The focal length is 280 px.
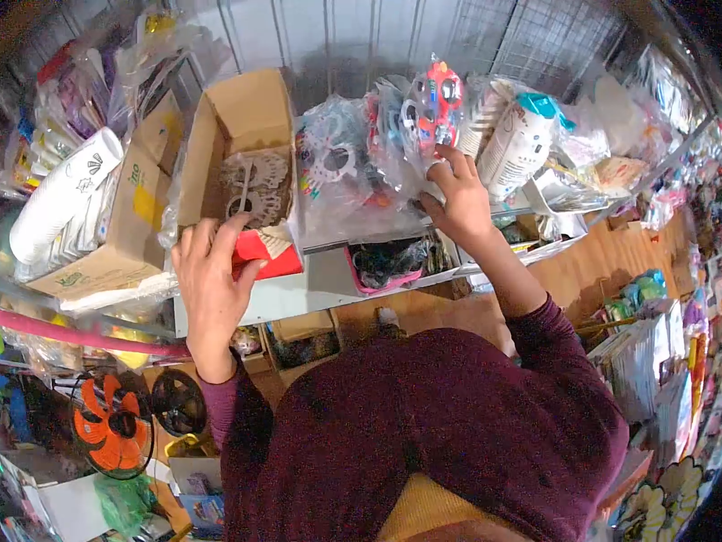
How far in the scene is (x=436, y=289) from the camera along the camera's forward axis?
4.492 ft

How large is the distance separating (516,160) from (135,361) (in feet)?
3.733

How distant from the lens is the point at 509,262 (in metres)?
0.331

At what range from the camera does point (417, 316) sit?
145.7 centimetres

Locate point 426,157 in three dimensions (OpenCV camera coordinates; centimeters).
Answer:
(8.8, -14.8, 33.6)

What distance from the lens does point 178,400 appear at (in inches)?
42.20

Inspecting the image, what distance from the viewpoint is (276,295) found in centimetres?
86.6

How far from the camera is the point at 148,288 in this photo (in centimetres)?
33.6

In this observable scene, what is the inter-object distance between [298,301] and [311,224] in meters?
0.518

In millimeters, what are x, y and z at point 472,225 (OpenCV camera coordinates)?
(135, -55, 313)

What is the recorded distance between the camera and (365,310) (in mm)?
1406

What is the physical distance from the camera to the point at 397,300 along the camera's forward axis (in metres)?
1.420

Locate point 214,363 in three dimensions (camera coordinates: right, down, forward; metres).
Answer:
(-0.158, 0.100, 0.259)

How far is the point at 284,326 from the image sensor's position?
3.289 ft
